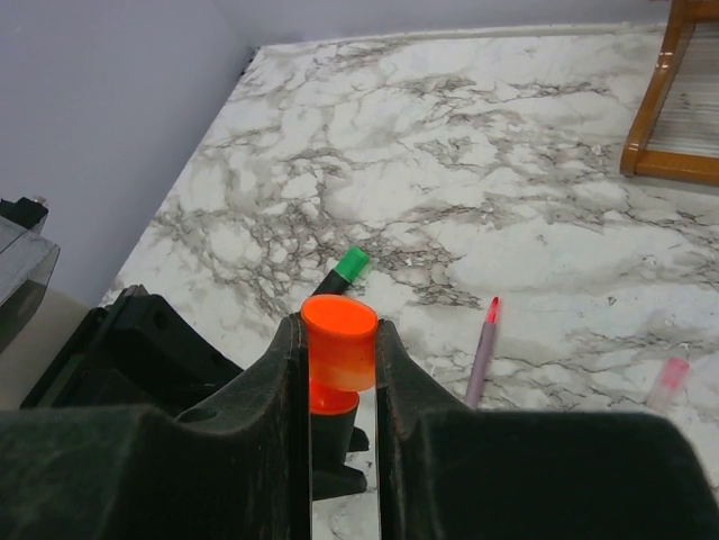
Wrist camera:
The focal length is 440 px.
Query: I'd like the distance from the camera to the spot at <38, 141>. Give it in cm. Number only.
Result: 60.0
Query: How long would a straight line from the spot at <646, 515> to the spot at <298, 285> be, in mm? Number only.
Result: 485
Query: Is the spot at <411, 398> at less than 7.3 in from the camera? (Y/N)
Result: Y.
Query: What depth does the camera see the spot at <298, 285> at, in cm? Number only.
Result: 50.6
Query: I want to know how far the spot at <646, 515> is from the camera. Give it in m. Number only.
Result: 0.029
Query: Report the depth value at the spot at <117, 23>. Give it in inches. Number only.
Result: 25.2
